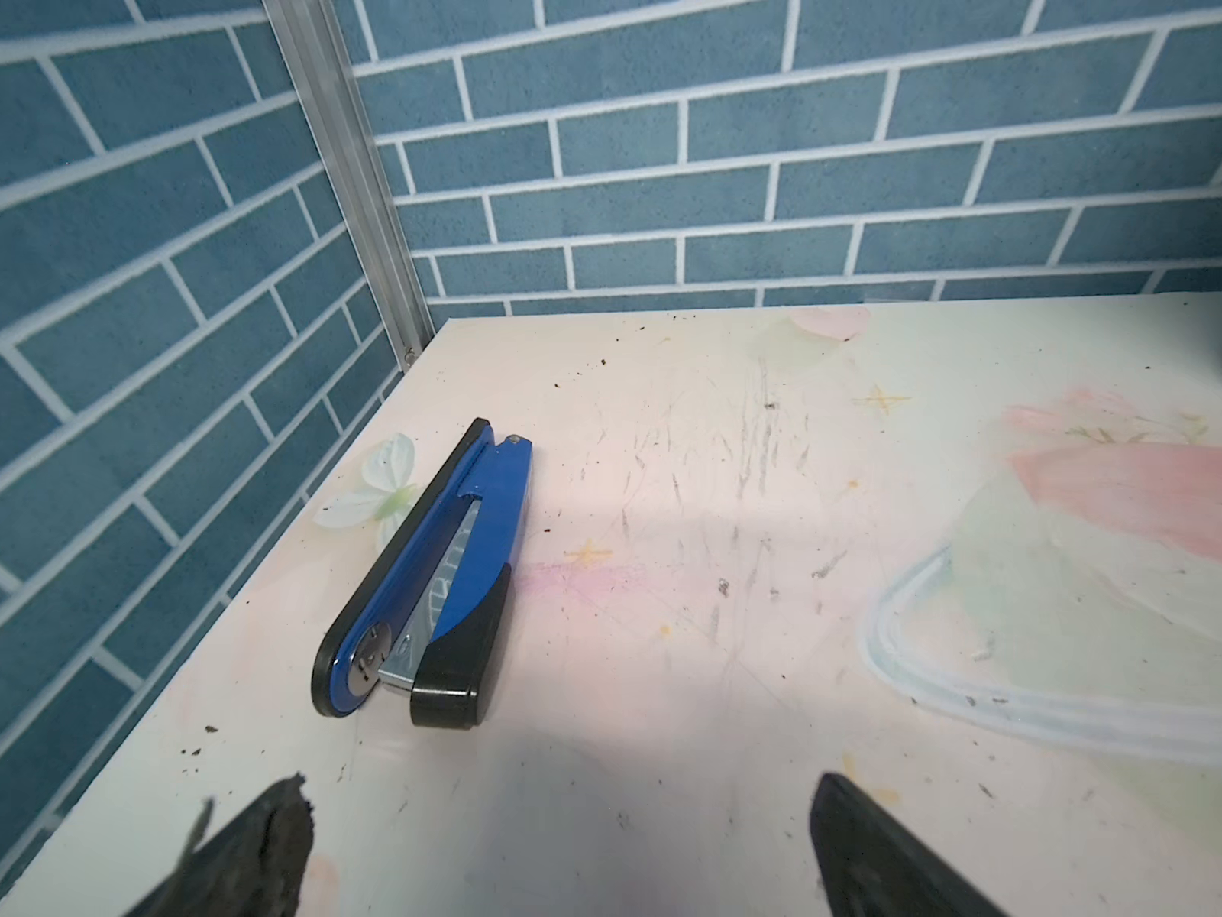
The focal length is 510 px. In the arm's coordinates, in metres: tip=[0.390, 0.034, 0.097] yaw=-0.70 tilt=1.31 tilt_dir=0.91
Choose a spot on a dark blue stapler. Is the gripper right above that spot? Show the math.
Dark blue stapler: at (418, 625)
Going straight down, the gripper lands at: (595, 905)
Offset right in the image ≈ -0.071 m
Offset up in the image ≈ 0.092 m
Image right, in the arm's axes = (cos(yaw), sin(yaw)) = (cos(-0.70), sin(-0.70)) = (0.765, -0.644)
Image up, in the arm's axes = (-sin(yaw), cos(yaw)) = (0.644, 0.765)
Move = offset right × image right + offset up × image up = -0.071 × (0.765, -0.644) + 0.092 × (0.644, 0.765) = (0.005, 0.116) m
Goal = tip + move = (0.390, 0.034) + (0.005, 0.116) = (0.395, 0.150) m
Length of the move = √(0.005² + 0.116²) = 0.116 m
Lined up (within 0.02 m)? 0.116 ≥ 0.02, so no
